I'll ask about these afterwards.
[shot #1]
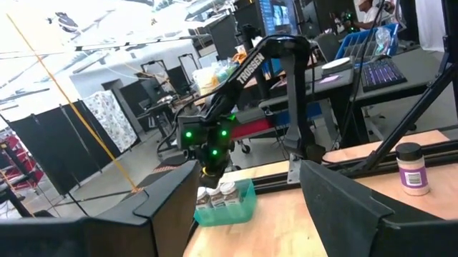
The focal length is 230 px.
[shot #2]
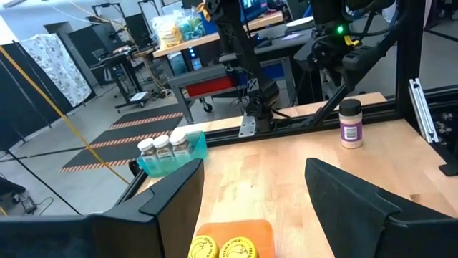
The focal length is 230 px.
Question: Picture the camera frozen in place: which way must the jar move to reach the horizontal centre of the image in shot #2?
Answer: left

